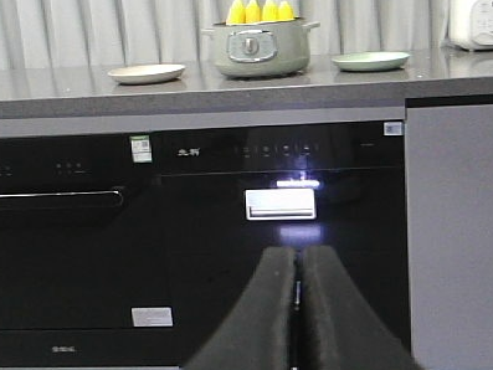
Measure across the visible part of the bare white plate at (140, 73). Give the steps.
Real size ≈ 18.4 cm
Opposite edges: (109, 75), (181, 72)
Size in pixels = sqrt((181 - 109)^2 + (75 - 72)^2) = 72 px
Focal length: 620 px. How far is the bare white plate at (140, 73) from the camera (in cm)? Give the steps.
Distance = focal length * real size / size in pixels = 620 * 18.4 / 72 = 158.4 cm
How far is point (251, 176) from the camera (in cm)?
143.1
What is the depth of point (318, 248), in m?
0.117
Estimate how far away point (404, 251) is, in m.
1.448
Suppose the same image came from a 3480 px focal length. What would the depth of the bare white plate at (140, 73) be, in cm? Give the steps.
Distance = focal length * real size / size in pixels = 3480 * 18.4 / 72 = 889.3 cm
